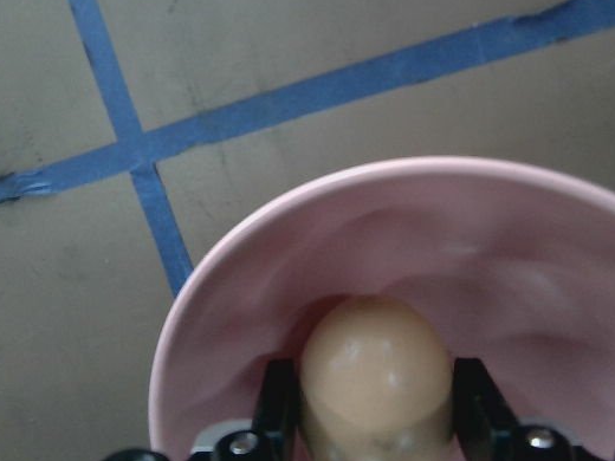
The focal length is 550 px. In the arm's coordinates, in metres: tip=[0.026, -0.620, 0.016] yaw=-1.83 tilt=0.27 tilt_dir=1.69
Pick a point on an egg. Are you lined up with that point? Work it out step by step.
Egg: pixel (375, 364)
Where the gripper would land: (371, 390)
Gap right in the image ≈ 0.005 m
Gap up in the image ≈ 0.021 m
Image right, in the arm's axes = (cos(yaw), sin(yaw)) = (cos(-1.83), sin(-1.83)) = (-0.256, -0.967)
Image up, in the arm's axes = (-sin(yaw), cos(yaw)) = (0.967, -0.256)
Move = gap right * image right + gap up * image up = 0.005 * (-0.256, -0.967) + 0.021 * (0.967, -0.256) = (0.019, -0.010) m
Goal = tip + move = (0.026, -0.620) + (0.019, -0.010) = (0.045, -0.630) m
Distance to move = sqrt(0.019^2 + (-0.010)^2) = 0.021 m
Lined up (within 0.02 m)? 0.021 >= 0.02, so no
